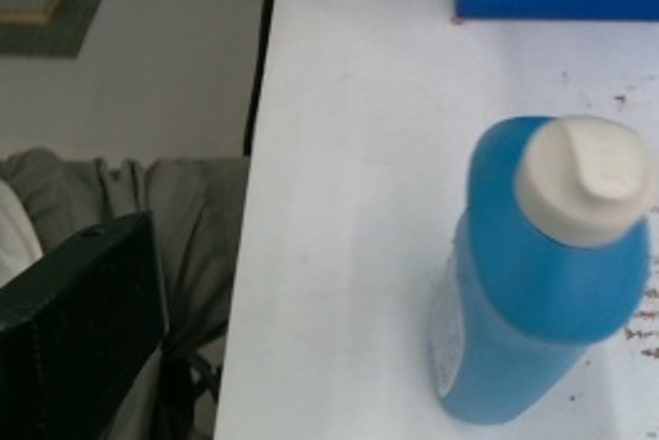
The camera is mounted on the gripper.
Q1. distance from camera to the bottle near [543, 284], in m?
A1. I'd estimate 0.145m.

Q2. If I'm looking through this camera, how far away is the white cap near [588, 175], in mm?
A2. It's 123mm away.

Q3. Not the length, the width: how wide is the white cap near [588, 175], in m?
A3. Something like 0.032m.

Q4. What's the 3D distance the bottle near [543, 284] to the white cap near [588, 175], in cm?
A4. Estimated: 3.6cm.

